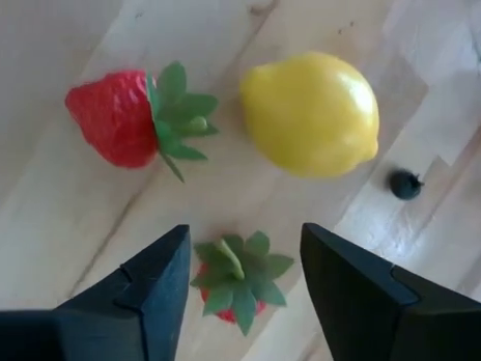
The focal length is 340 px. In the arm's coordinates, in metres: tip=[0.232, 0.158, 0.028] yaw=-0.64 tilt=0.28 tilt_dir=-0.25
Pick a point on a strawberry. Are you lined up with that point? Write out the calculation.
Strawberry: at (239, 270)
Going straight down, the gripper lands at: (220, 205)
Offset right in the image ≈ 0.001 m
Offset up in the image ≈ -0.018 m
Image right, in the arm's axes = (cos(yaw), sin(yaw)) = (cos(-0.64), sin(-0.64)) = (0.802, -0.597)
Image up, in the arm's axes = (-sin(yaw), cos(yaw)) = (0.597, 0.802)
Move = offset right × image right + offset up × image up = 0.001 × (0.802, -0.597) + (-0.018) × (0.597, 0.802) = (-0.010, -0.015) m
Target = tip + move = (0.232, 0.158) + (-0.010, -0.015) = (0.222, 0.143) m
Distance to move = √((-0.010)² + (-0.015)²) = 0.018 m
Lined up (within 0.02 m)? 0.018 < 0.02, so yes
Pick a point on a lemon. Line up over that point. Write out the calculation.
Lemon: at (311, 112)
Going straight down, the gripper lands at: (220, 205)
Offset right in the image ≈ 0.020 m
Offset up in the image ≈ 0.041 m
Image right, in the arm's axes = (cos(yaw), sin(yaw)) = (cos(-0.64), sin(-0.64)) = (0.802, -0.597)
Image up, in the arm's axes = (-sin(yaw), cos(yaw)) = (0.597, 0.802)
Move = offset right × image right + offset up × image up = 0.020 × (0.802, -0.597) + 0.041 × (0.597, 0.802) = (0.041, 0.021) m
Target = tip + move = (0.232, 0.158) + (0.041, 0.021) = (0.273, 0.179) m
Distance to move = √(0.041² + 0.021²) = 0.046 m
Lined up before the move (within 0.02 m)? 0.046 ≥ 0.02, so no
